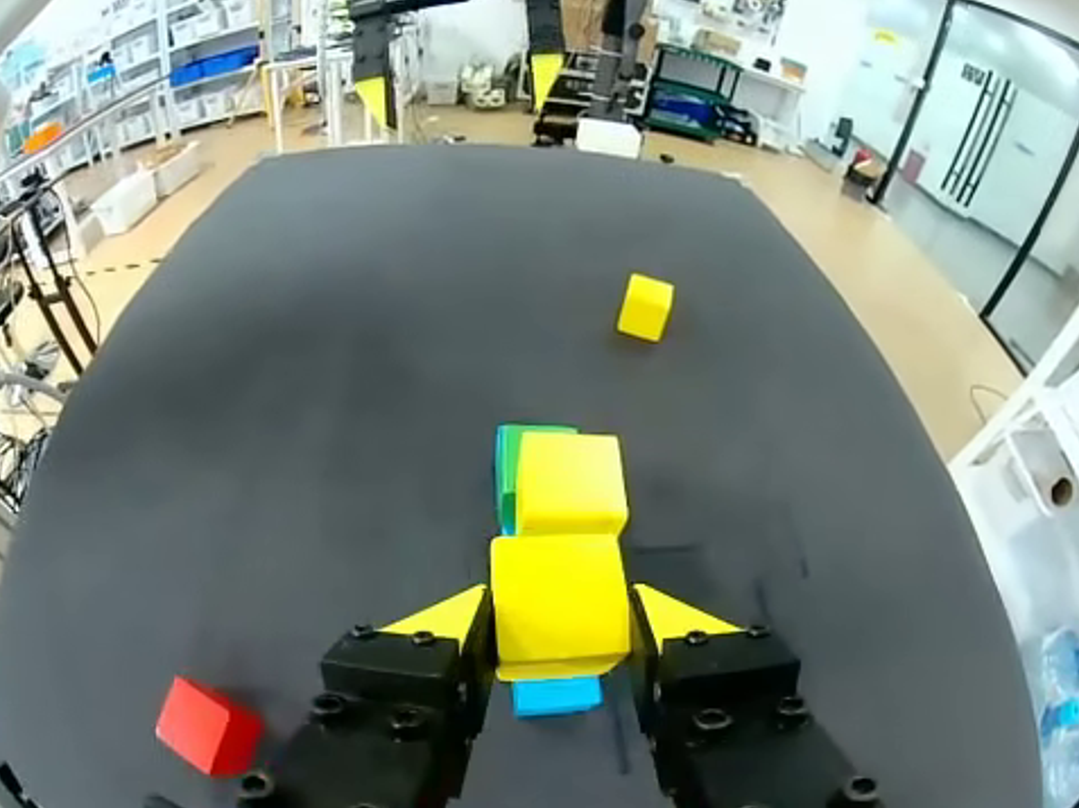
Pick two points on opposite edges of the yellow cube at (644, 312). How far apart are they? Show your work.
Real size ~ 4.1 cm
Edges: (638, 335), (654, 278)
Size in the image = sqrt((654 - 638)**2 + (335 - 278)**2) = 59 px
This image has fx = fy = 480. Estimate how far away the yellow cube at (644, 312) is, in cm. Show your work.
Depth = focal length * real size / size in the image = 480 * 4.1 / 59 = 33.4 cm
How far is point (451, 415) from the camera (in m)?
0.26
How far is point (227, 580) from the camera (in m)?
0.17
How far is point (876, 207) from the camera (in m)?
3.37
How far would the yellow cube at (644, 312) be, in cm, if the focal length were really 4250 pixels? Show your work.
Depth = focal length * real size / size in the image = 4250 * 4.1 / 59 = 295.3 cm
